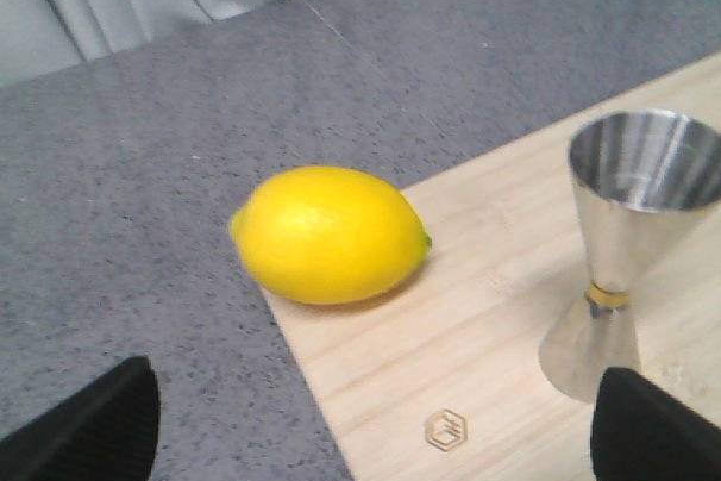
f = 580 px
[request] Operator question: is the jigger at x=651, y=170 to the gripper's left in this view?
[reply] nope
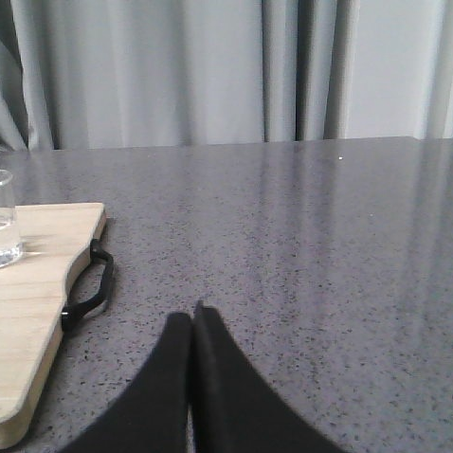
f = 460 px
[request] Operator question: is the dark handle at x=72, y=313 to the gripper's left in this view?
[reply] yep
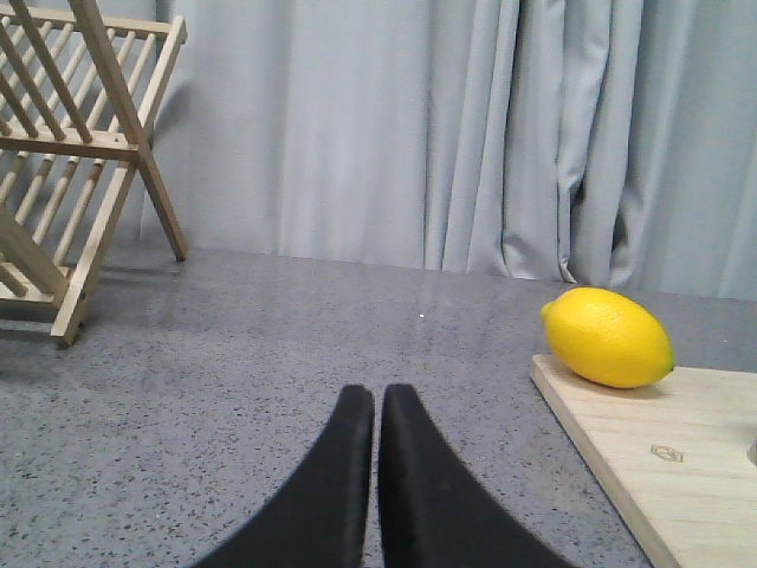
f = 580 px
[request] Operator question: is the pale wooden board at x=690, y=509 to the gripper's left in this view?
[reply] nope
